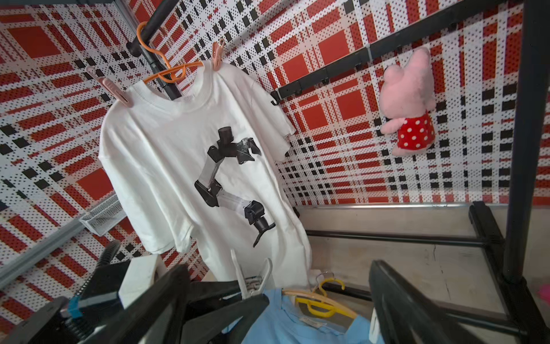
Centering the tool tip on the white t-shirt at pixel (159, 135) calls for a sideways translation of 25.1 cm to the left.
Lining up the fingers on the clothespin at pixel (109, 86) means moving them 29.7 cm to the left and 5.8 cm up.
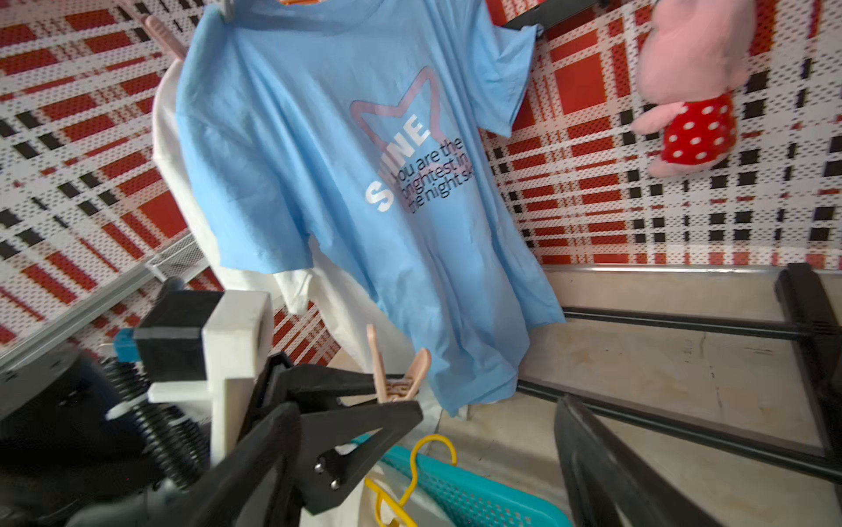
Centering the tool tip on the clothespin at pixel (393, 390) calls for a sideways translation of 2.2 cm to the left.
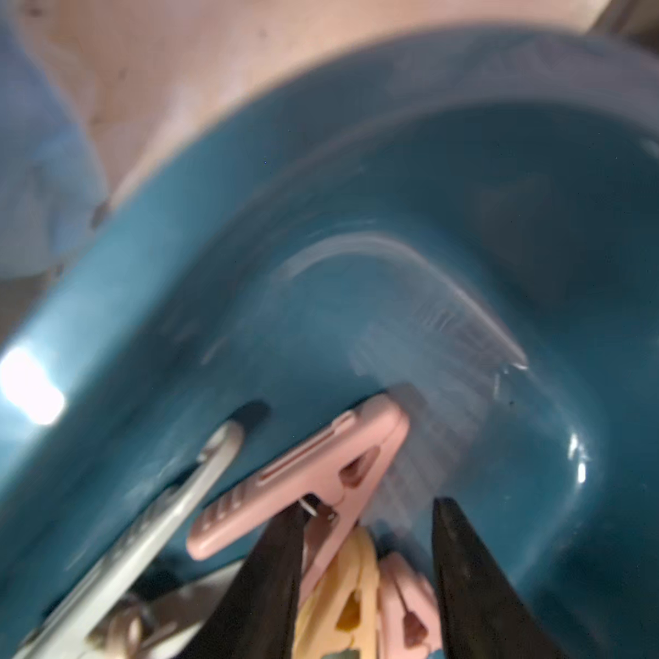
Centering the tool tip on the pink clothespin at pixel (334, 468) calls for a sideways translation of 0.7 cm to the left.
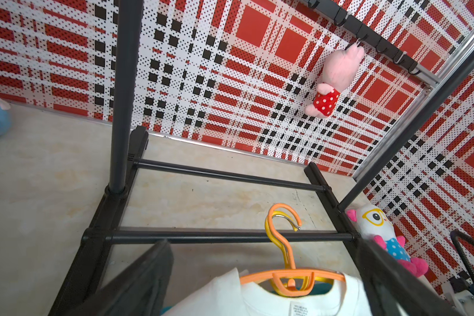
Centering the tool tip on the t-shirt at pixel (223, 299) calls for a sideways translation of 4.1 cm to the left.
